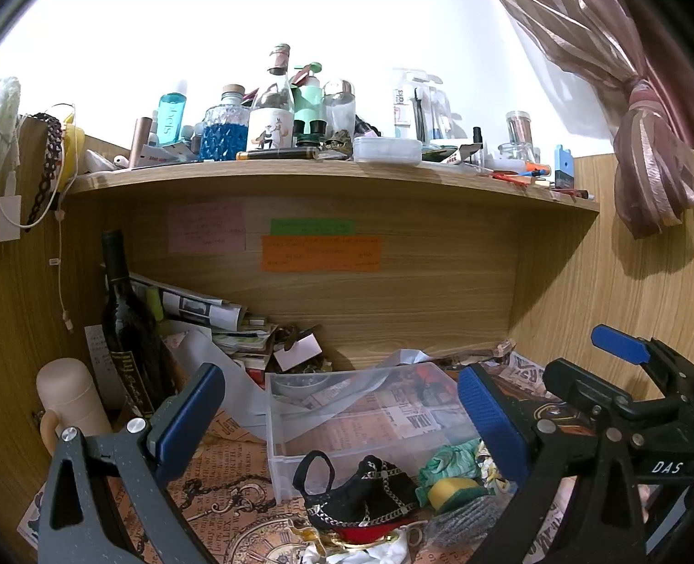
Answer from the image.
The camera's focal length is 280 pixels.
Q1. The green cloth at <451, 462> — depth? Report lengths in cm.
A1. 23.2

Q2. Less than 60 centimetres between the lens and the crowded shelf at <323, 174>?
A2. yes

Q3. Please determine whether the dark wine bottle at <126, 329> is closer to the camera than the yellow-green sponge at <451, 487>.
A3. no

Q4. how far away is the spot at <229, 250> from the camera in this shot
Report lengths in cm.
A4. 45.1

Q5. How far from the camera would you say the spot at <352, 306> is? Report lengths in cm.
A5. 50.5

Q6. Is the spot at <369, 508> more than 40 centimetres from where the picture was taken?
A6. no

